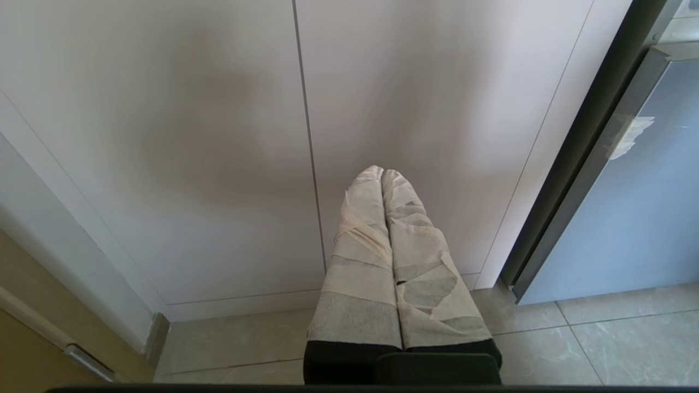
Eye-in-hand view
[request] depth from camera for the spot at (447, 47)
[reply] That's 571 mm.
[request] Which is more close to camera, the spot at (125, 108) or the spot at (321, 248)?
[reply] the spot at (125, 108)
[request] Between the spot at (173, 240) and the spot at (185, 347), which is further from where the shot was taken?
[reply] The spot at (185, 347) lies farther out.
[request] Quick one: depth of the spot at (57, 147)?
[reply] Looks like 603 mm.
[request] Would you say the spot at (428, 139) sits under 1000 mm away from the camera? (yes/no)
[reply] yes
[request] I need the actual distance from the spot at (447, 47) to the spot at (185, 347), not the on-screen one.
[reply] ~1009 mm
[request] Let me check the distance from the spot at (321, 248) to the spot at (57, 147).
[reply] That's roughly 555 mm.
